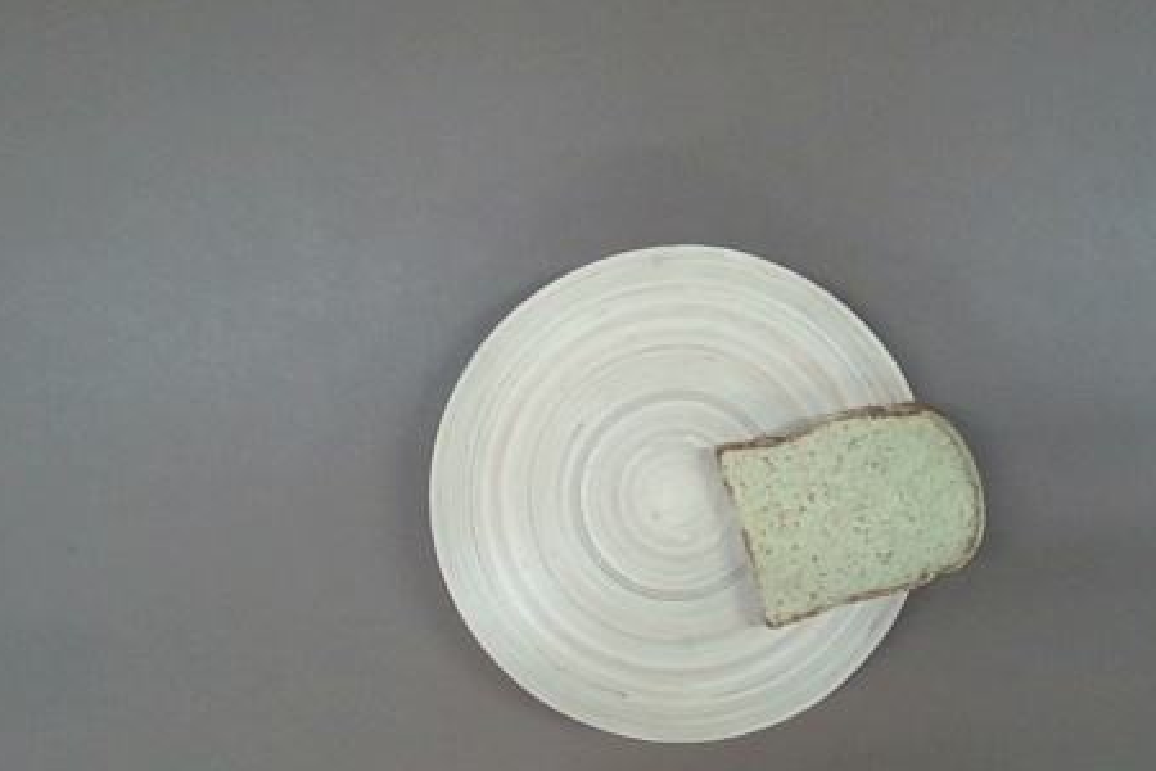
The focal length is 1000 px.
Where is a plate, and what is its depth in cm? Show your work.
Pixel: (581, 512)
Opposite edges: (659, 738), (677, 247)
Span in the image = sqrt((677 - 659)**2 + (738 - 247)**2) = 491 px
True span ~ 30.4 cm
Depth = focal length * true span / span in the image = 1000 * 30.4 / 491 = 61.9 cm
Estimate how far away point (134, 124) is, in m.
0.605
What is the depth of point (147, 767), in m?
0.662
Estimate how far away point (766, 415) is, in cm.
61.9
